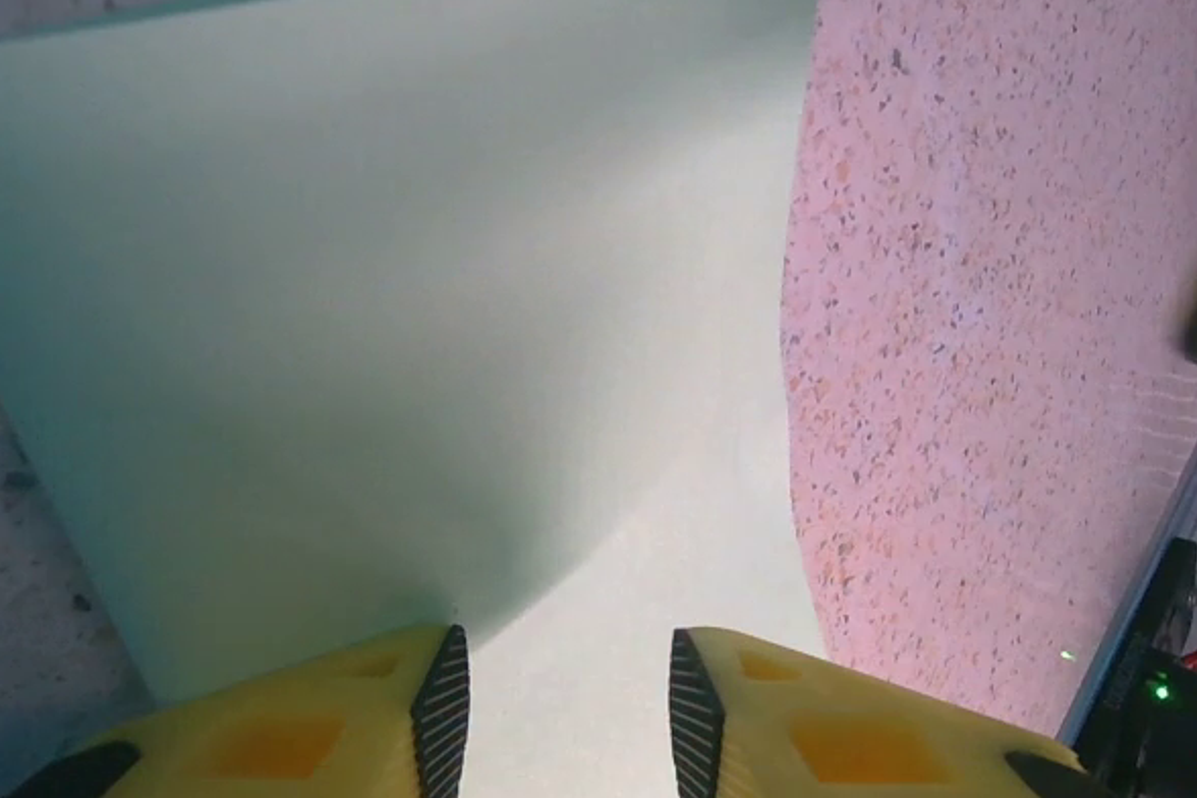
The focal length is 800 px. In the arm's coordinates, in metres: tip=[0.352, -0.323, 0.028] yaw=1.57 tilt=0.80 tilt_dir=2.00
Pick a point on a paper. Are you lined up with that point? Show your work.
Paper: at (365, 294)
Spot straight below the gripper: (493, 621)
Error right in the picture ≈ -0.018 m
Error up in the picture ≈ 0.043 m
Picture right, in the arm's axes = (cos(yaw), sin(yaw)) = (cos(1.57), sin(1.57)) = (0.001, 1.000)
Picture up, in the arm's axes = (-sin(yaw), cos(yaw)) = (-1.000, 0.001)
Move = error right × picture right + error up × picture up = -0.018 × (0.001, 1.000) + 0.043 × (-1.000, 0.001) = (-0.043, -0.018) m
Target = tip + move = (0.352, -0.323) + (-0.043, -0.018) = (0.309, -0.341) m
Length of the move = √((-0.043)² + (-0.018)²) = 0.047 m
Lined up (within 0.02 m)? 0.047 ≥ 0.02, so no
